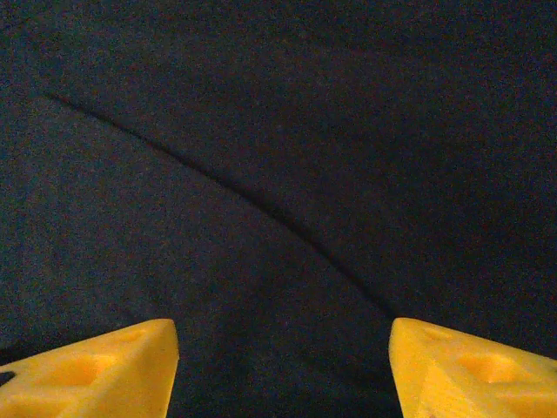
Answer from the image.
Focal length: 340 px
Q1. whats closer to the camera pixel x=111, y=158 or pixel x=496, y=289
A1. Pixel x=496, y=289.

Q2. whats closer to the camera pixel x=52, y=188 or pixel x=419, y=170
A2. Pixel x=419, y=170.

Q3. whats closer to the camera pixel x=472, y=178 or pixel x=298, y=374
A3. Pixel x=472, y=178.

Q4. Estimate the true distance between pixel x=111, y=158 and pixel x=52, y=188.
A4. 46 mm.

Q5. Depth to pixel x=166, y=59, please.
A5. 133 mm.

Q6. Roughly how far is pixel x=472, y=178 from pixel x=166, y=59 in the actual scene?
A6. 119 mm.

